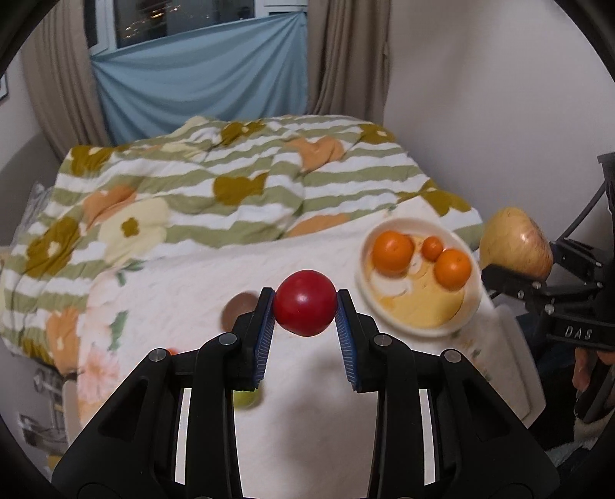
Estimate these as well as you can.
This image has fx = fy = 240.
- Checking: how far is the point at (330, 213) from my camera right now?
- 25.1 inches
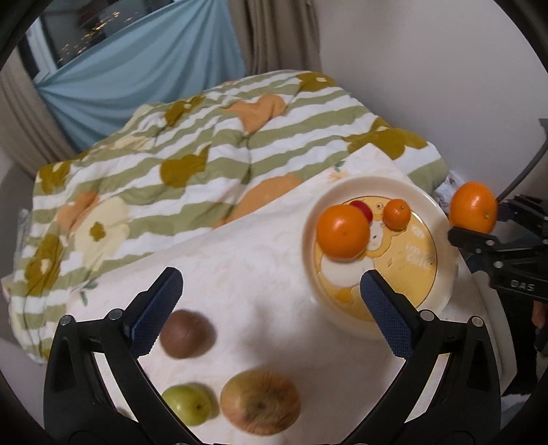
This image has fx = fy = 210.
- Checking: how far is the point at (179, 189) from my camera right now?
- 22.8 inches
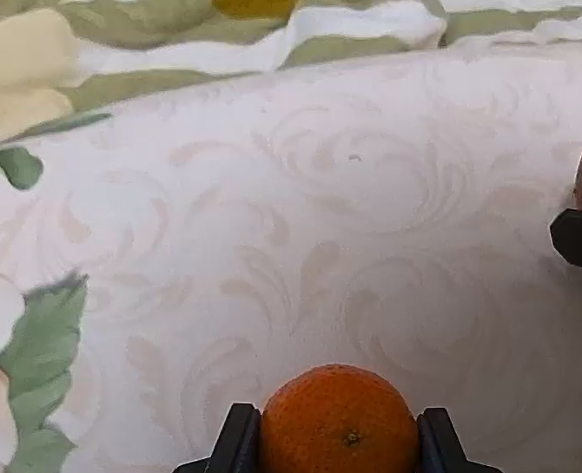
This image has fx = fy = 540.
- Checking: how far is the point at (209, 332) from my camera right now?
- 6.1 inches
